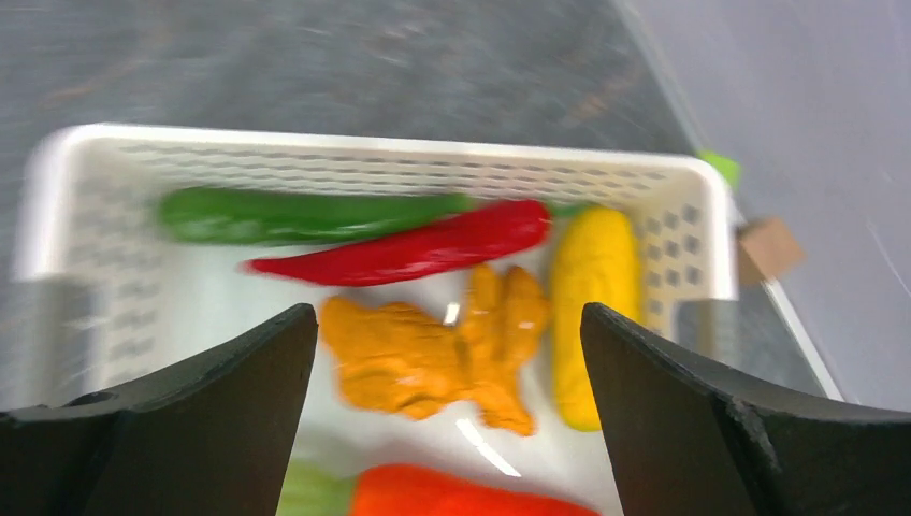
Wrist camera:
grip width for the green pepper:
0.027 meters
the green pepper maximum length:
0.145 meters
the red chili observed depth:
0.251 meters
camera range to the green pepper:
0.244 meters
